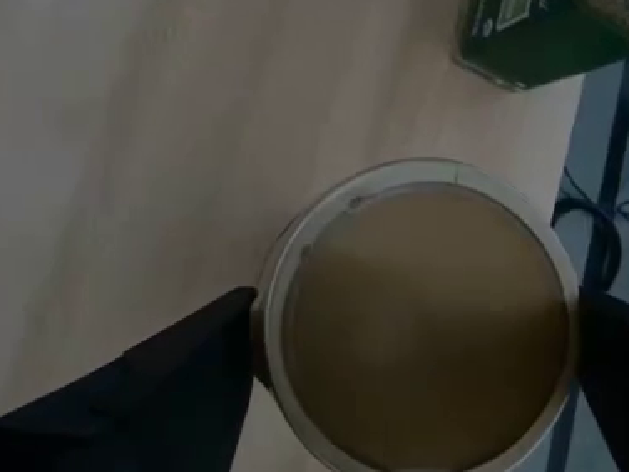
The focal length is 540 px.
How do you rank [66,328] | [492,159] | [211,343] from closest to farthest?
[211,343]
[66,328]
[492,159]

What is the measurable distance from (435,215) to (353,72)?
0.13 metres

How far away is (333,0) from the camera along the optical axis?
0.687ft

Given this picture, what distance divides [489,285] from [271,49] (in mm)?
139

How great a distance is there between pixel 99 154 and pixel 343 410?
0.421 feet

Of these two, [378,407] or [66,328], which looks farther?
[66,328]

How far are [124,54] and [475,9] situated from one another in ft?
0.68

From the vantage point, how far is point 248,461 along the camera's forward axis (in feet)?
0.65

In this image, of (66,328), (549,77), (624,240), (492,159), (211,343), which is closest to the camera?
(211,343)

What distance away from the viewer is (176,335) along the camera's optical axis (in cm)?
8.3

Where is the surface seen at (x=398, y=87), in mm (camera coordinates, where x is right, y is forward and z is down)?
(35, 220, -61)

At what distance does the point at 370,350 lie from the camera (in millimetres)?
94

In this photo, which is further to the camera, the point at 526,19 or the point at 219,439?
the point at 526,19

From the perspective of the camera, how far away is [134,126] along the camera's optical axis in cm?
18.5

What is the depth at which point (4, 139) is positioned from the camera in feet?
0.99

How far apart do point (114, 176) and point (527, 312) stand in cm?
13.9

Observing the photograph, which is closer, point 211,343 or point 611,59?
point 211,343

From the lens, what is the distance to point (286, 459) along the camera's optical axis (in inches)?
8.05

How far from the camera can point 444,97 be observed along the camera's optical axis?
22.9 centimetres

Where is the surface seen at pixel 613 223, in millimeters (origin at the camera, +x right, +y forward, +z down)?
(870, 1513, -36)

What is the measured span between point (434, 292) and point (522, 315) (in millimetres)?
17

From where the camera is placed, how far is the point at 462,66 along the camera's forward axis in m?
0.23

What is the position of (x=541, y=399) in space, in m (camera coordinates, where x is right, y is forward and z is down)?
(0.041, 0.095, 0.029)
